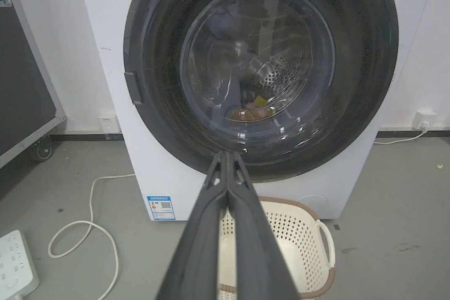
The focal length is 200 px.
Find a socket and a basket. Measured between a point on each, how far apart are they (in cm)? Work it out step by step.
Socket: at (425, 116), depth ~ 102.9 cm
Basket: at (295, 222), depth ~ 57.9 cm
Offset in the image plane ~ 91.5 cm
Depth offset = 102.9 - 57.9 = 45.0 cm
Straight-line distance = sqrt(offset in the image plane**2 + depth offset**2) = sqrt(91.5**2 + 45.0**2) = 102.0 cm
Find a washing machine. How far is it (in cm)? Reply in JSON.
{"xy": [256, 77], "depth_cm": 44.9}
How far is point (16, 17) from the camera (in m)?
0.77
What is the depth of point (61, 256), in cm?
59.1
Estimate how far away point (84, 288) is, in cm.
51.8
